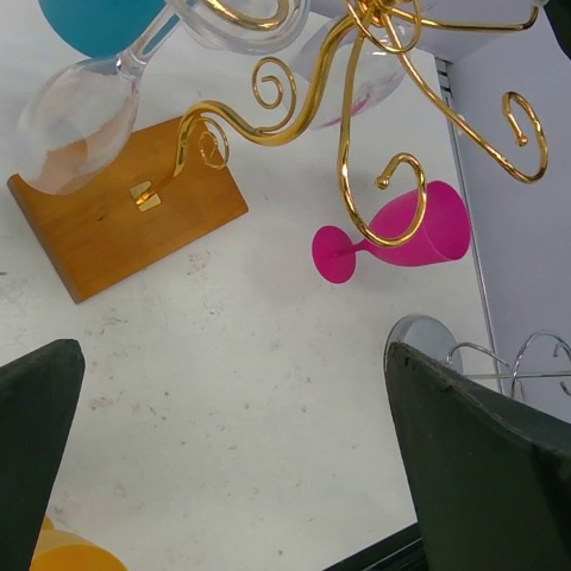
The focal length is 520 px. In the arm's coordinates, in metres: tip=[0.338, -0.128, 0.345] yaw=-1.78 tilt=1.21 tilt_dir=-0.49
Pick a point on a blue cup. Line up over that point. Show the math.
Blue cup: pixel (111, 29)
Spot straight below the gripper: (3, 390)
Gap right in the image ~ -0.003 m
Gap up in the image ~ 0.199 m
Image right, in the arm's axes = (cos(yaw), sin(yaw)) = (cos(-1.78), sin(-1.78)) = (-0.208, -0.978)
Image up, in the arm's axes = (-sin(yaw), cos(yaw)) = (0.978, -0.208)
Move = gap right * image right + gap up * image up = -0.003 * (-0.208, -0.978) + 0.199 * (0.978, -0.208) = (0.195, -0.038) m
Target = tip + move = (0.338, -0.128) + (0.195, -0.038) = (0.533, -0.166) m
Distance to move = sqrt(0.195**2 + (-0.038)**2) = 0.199 m
Lined up already (within 0.02 m)? 0.199 >= 0.02, so no
